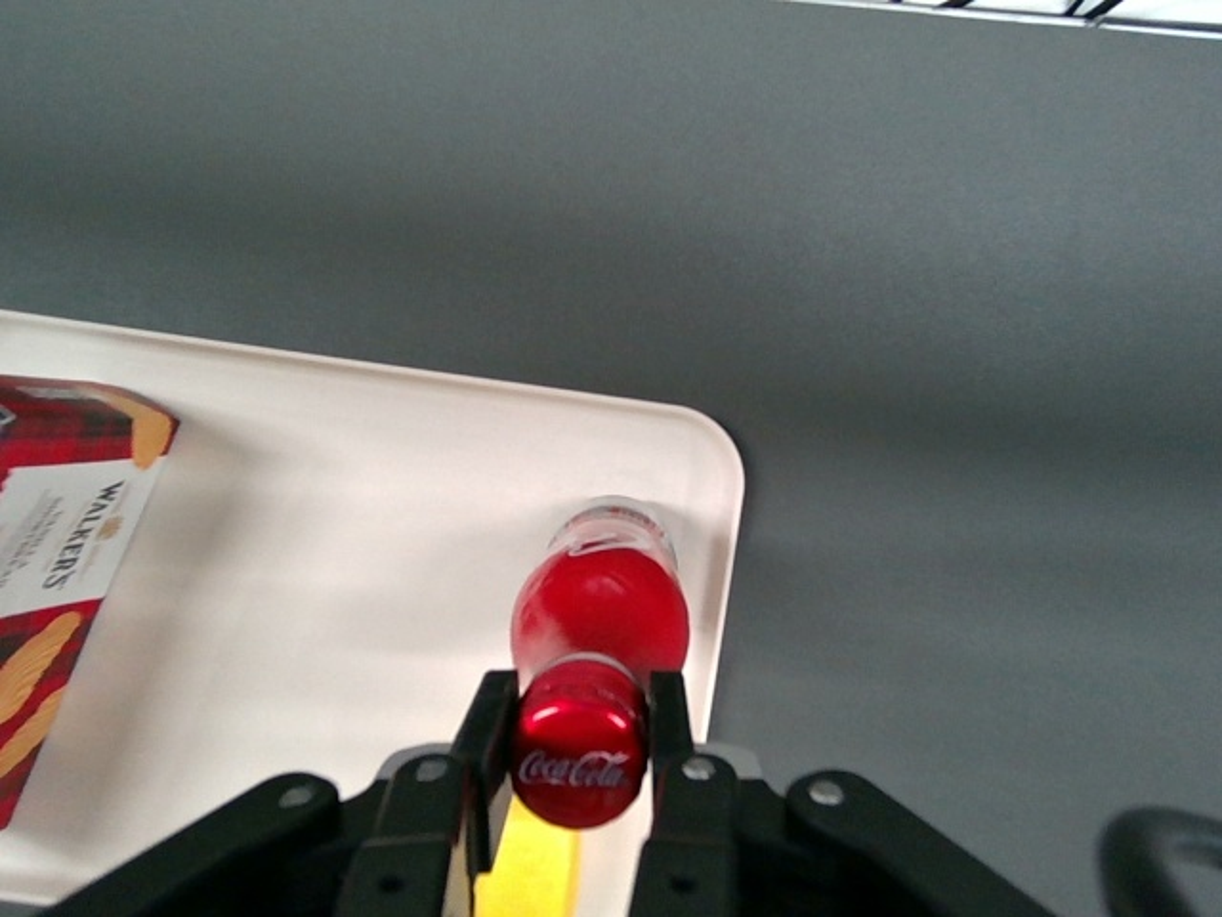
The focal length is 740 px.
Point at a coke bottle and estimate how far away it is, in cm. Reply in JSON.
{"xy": [600, 610], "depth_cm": 17.8}
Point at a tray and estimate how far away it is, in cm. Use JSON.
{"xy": [350, 520], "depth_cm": 34.1}
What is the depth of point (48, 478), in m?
0.272
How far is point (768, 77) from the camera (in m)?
0.335
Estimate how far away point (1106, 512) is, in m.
0.341
